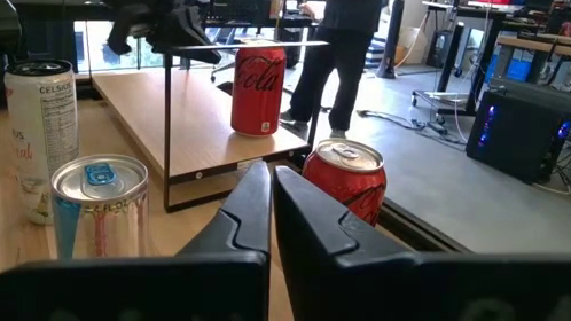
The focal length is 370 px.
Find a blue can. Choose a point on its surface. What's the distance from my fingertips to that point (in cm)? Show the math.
Where the fingertips would meet: at (279, 179), depth ≈ 10.9 cm
Blue can: at (101, 182), depth ≈ 20.7 cm
Ahead = object depth - fingertip depth = 20.7 - 10.9 = 9.8 cm
Right of the fingertips ≈ -9.0 cm
Down from the fingertips ≈ 1.9 cm
Distance = √(ahead² + right² + down²) = √(9.8² + (-9.0)² + 1.9²) = 13.4 cm
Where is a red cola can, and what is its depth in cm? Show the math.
Pixel: (258, 62)
Edge pixels: (255, 136), (261, 49)
Span in pixels = √((261 - 255)² + (136 - 49)²) = 87 px
True span ≈ 11.2 cm
Depth = focal length × true span / span in pixels = 370 × 11.2 / 87 = 47.6 cm
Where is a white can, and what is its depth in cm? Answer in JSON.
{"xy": [39, 79], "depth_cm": 31.2}
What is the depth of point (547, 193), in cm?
226.8
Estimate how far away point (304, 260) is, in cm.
7.2
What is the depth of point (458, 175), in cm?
240.0
